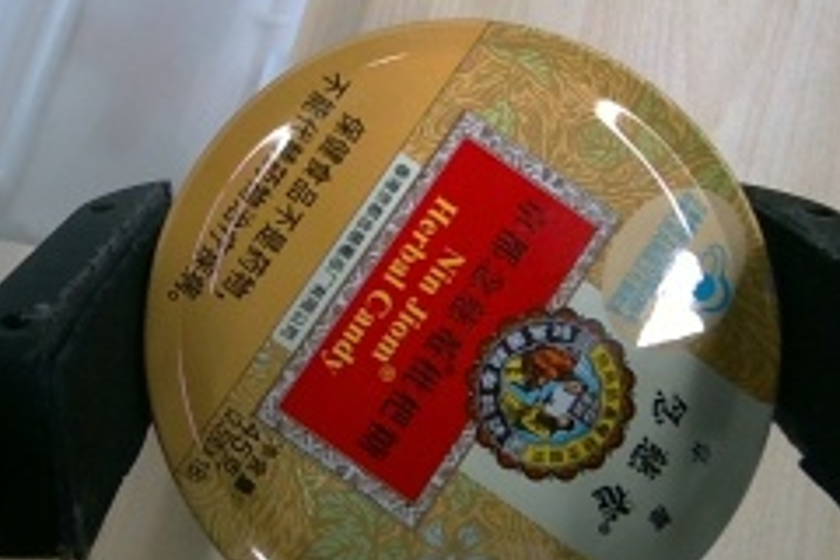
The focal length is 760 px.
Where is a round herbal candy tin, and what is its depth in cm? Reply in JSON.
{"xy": [467, 313], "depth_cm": 7.9}
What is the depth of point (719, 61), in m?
0.202
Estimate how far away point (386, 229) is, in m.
0.079
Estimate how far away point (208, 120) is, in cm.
13.7
